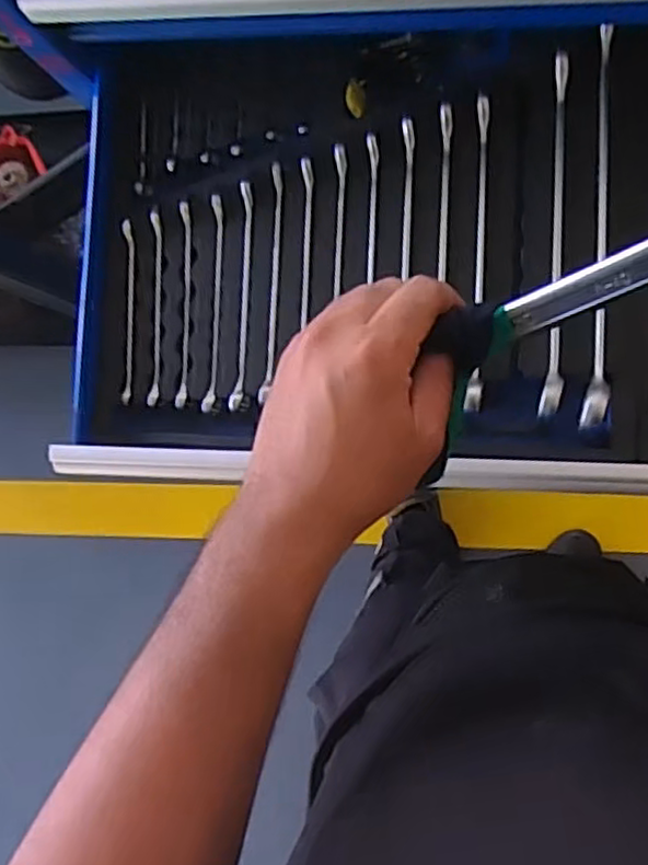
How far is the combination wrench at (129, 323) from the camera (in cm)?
59.6
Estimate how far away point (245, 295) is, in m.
0.585
